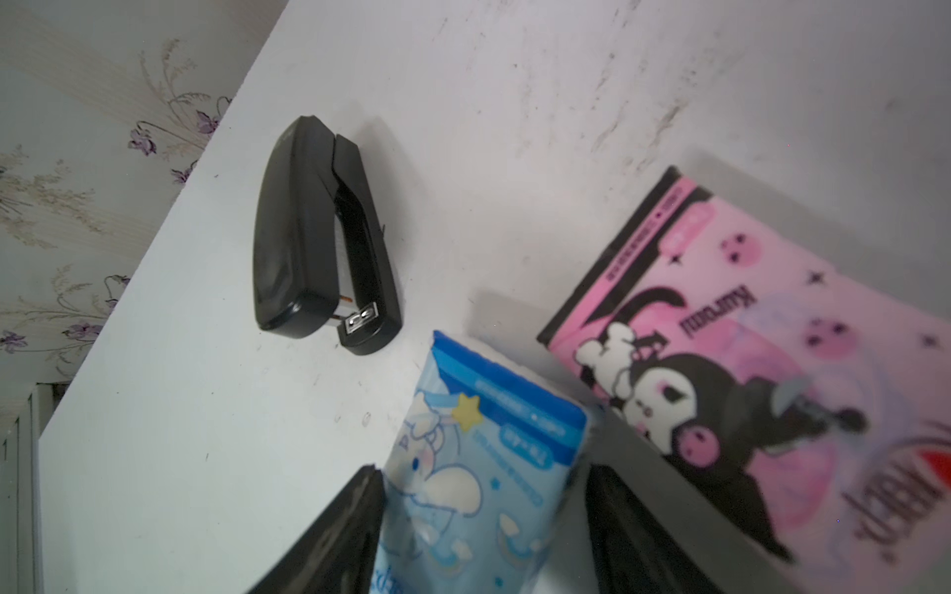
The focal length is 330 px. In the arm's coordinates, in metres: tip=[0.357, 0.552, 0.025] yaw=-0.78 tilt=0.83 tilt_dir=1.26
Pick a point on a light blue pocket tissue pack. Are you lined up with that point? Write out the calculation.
Light blue pocket tissue pack: at (494, 426)
Going straight down, the gripper lands at: (478, 485)
Offset right in the picture ≈ 0.011 m
Offset up in the picture ≈ 0.016 m
Picture right, in the arm's axes = (cos(yaw), sin(yaw)) = (cos(-0.78), sin(-0.78)) = (0.711, -0.703)
Picture up, in the arm's axes = (-sin(yaw), cos(yaw)) = (0.703, 0.711)
Move = offset right · picture right + offset up · picture up = 0.011 · (0.711, -0.703) + 0.016 · (0.703, 0.711) = (0.019, 0.004) m
New position = tip + move = (0.357, 0.552) + (0.019, 0.004) = (0.376, 0.556) m
Distance to move = √(0.019² + 0.004²) = 0.019 m
Lined up (within 0.02 m)? 0.019 < 0.02, so yes
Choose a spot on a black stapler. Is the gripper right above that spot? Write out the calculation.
Black stapler: at (319, 236)
Going straight down, the gripper lands at: (478, 485)
Offset right in the picture ≈ -0.052 m
Offset up in the picture ≈ 0.072 m
Picture right, in the arm's axes = (cos(yaw), sin(yaw)) = (cos(-0.78), sin(-0.78)) = (0.711, -0.703)
Picture up, in the arm's axes = (-sin(yaw), cos(yaw)) = (0.703, 0.711)
Move = offset right · picture right + offset up · picture up = -0.052 · (0.711, -0.703) + 0.072 · (0.703, 0.711) = (0.014, 0.088) m
New position = tip + move = (0.357, 0.552) + (0.014, 0.088) = (0.371, 0.640) m
Distance to move = √(0.014² + 0.088²) = 0.089 m
Lined up (within 0.02 m)? 0.089 ≥ 0.02, so no
